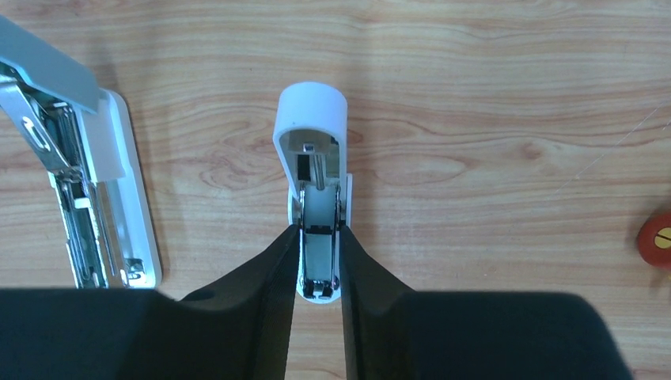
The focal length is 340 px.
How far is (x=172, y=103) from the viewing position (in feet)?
0.545

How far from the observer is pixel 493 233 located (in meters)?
0.167

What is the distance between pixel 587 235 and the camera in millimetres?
165

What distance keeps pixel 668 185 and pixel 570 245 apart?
0.051 metres

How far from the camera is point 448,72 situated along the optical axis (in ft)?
0.515

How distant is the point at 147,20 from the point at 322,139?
122 mm

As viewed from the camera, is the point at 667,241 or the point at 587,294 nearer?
the point at 667,241

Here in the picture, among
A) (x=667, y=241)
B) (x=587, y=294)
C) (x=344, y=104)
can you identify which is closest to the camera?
(x=344, y=104)

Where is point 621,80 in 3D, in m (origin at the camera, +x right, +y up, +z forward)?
(0.132, 0.049, 0.153)

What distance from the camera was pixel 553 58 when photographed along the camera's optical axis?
0.503 feet

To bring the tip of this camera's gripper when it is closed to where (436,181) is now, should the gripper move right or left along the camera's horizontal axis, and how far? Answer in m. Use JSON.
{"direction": "right", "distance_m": 0.056}

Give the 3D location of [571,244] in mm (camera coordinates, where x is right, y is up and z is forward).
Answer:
(118, -28, 166)

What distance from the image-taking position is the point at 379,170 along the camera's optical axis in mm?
166

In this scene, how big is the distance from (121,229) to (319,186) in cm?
9.8

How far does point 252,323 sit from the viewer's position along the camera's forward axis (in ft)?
0.215

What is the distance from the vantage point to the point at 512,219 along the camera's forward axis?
0.544 feet

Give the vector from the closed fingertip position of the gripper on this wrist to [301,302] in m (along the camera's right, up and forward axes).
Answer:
(-0.010, -0.040, 0.029)

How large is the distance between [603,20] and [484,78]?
0.184ft

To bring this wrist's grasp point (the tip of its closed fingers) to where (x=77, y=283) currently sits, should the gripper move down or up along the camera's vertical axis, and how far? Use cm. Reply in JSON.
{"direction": "down", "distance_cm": 2.3}

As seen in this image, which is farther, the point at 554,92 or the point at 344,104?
the point at 554,92

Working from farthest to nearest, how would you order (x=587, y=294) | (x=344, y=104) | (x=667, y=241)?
(x=587, y=294) → (x=667, y=241) → (x=344, y=104)

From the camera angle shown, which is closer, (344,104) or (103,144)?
(344,104)

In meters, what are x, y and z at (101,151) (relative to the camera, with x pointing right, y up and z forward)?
(-0.103, 0.016, 0.150)

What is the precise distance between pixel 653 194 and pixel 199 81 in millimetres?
224

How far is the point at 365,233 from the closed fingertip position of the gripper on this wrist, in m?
0.031

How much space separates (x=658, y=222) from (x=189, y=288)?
0.231 m

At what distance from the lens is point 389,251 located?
0.172 m
